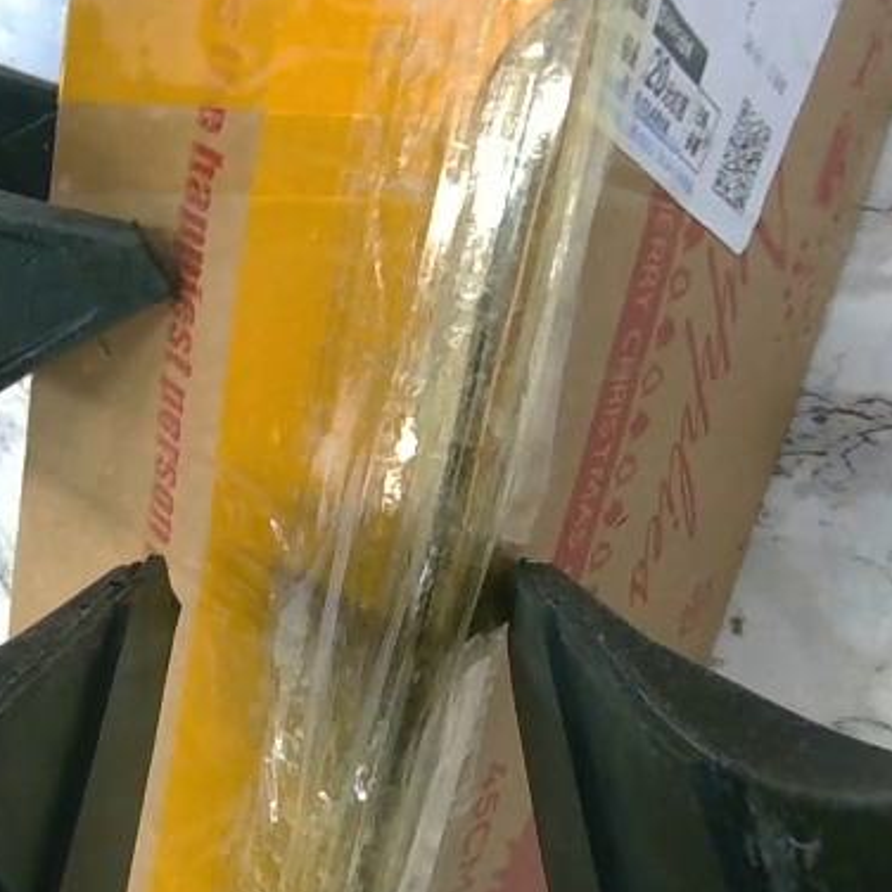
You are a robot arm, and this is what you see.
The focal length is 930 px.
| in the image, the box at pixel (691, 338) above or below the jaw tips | above |
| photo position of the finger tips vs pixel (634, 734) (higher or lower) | higher |
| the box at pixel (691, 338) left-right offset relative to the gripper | right by 7cm |
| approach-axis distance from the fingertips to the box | 5cm |
